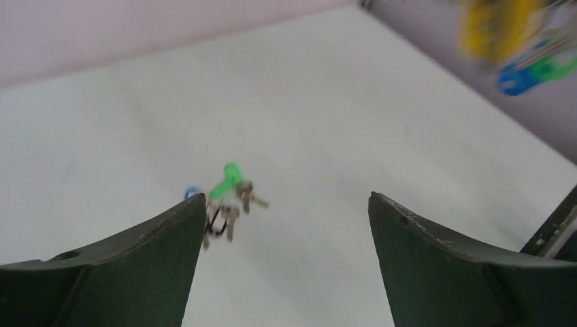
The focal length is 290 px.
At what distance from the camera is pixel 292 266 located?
39.7 cm

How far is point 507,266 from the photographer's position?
0.058m

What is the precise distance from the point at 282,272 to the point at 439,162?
36.5cm

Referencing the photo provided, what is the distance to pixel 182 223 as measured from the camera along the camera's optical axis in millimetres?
114

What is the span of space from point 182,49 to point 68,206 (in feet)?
1.276

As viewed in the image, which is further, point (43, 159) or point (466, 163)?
point (466, 163)

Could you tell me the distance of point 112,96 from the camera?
524mm

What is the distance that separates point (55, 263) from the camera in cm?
6.4

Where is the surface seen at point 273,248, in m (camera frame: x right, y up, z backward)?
(-0.023, -0.118, -0.407)

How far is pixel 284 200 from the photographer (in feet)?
1.490

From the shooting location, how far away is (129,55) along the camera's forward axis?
585 millimetres

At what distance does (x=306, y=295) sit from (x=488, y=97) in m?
0.684

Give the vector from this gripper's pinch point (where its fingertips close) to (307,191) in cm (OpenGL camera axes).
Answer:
(2.9, -2.5, -32.0)

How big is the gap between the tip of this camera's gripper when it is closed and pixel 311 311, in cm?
27.7

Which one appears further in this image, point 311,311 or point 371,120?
point 371,120

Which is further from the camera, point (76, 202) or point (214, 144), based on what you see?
point (214, 144)

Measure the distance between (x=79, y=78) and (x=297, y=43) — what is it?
46.0cm

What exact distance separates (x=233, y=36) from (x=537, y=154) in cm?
71.3

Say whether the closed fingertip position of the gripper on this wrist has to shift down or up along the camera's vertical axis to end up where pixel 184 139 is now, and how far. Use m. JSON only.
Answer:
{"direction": "up", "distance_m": 0.060}

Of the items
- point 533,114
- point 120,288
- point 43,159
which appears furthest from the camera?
point 533,114

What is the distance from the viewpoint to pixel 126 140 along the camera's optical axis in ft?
1.553

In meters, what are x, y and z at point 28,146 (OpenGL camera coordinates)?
(-0.398, 0.026, -0.440)

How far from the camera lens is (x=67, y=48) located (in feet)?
1.681

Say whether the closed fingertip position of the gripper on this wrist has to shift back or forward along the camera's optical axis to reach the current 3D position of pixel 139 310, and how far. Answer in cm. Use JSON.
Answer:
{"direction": "back", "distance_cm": 6.6}

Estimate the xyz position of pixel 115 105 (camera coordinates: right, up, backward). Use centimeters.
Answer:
(-30.8, 10.2, -51.1)

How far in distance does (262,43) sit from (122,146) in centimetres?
38.8

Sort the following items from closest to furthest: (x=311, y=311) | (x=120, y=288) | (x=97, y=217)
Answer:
(x=120, y=288), (x=311, y=311), (x=97, y=217)
